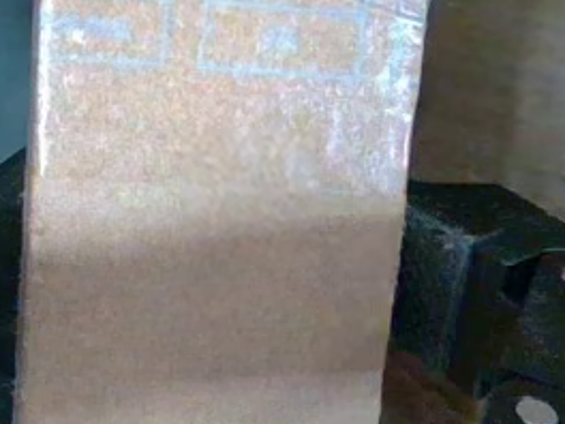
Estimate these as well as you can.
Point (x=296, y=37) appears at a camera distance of 12.3 cm.
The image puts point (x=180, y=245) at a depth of 12.7 cm.
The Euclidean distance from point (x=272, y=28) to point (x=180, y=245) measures 3.1 cm.
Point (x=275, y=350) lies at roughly 13.4 cm from the camera.
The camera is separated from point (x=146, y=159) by 12.2 cm.
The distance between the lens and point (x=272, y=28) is 12.1 cm.
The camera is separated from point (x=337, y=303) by 13.4 cm.
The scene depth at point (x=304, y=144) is 12.7 cm.
